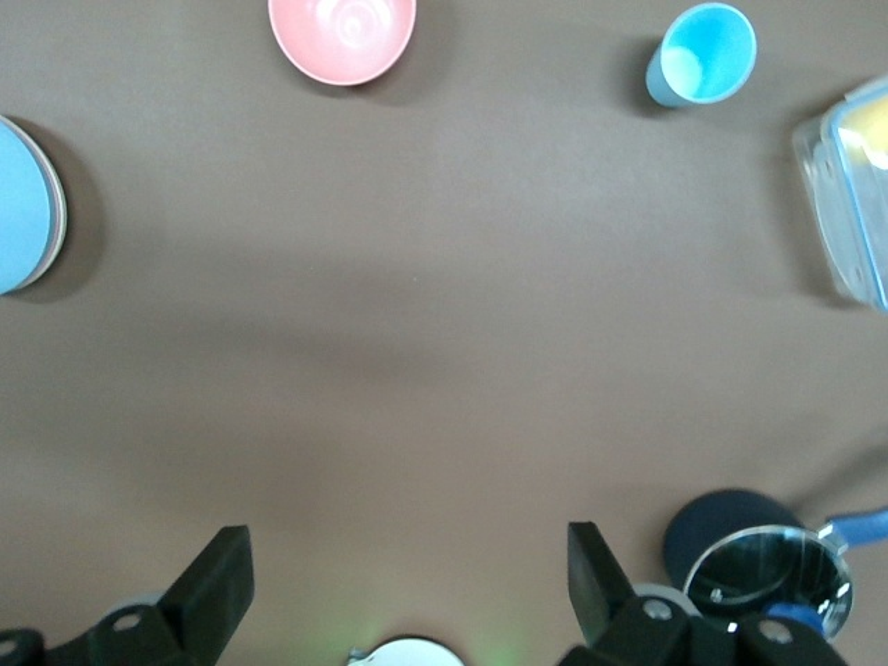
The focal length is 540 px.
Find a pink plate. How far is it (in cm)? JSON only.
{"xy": [343, 42], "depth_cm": 53.9}
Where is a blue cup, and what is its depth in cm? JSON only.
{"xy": [704, 58], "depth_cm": 51.5}
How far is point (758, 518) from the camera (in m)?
0.564
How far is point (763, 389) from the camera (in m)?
0.588
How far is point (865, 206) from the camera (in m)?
0.489
